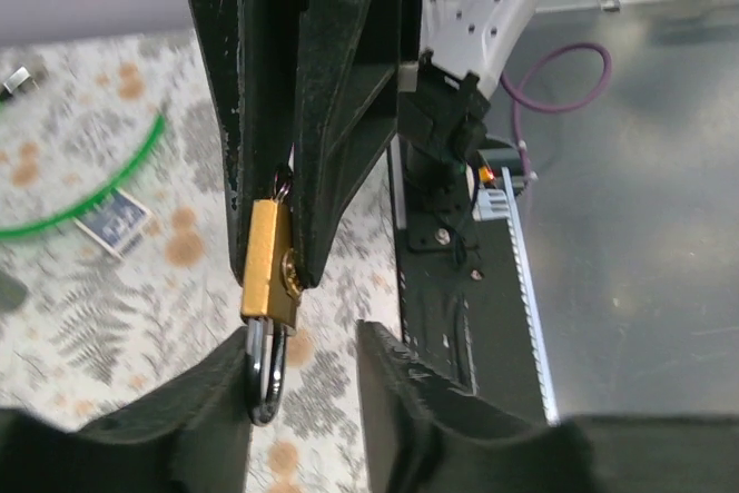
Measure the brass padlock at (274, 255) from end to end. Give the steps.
Physical size ≈ 3.1 cm
Edges: (269, 318), (279, 201)
Size in the image = √((279 − 269)² + (318 − 201)²) = 117 px
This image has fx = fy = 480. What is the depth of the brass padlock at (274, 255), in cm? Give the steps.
Distance from the camera = focal length × physical size ÷ size in the image = 480 × 3.1 ÷ 117 = 12.7 cm
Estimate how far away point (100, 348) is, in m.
0.504
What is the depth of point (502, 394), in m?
0.437
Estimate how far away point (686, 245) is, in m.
0.479
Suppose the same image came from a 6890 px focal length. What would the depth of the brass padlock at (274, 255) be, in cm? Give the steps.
Distance from the camera = focal length × physical size ÷ size in the image = 6890 × 3.1 ÷ 117 = 182.6 cm
